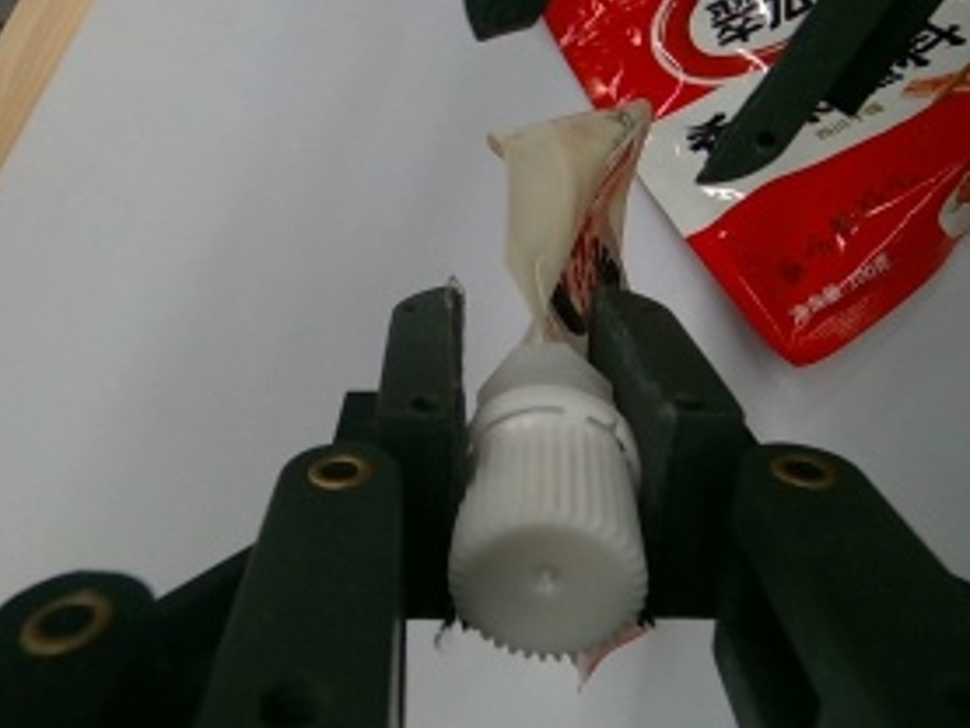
Width across the white cap, please. I need it in millimeters. Digits only. 18
Checking: how far is the white cap from my camera right now, in millimeters? Digits only. 75
Roughly how long would you say the white cap is, in millimeters? Digits only. 37
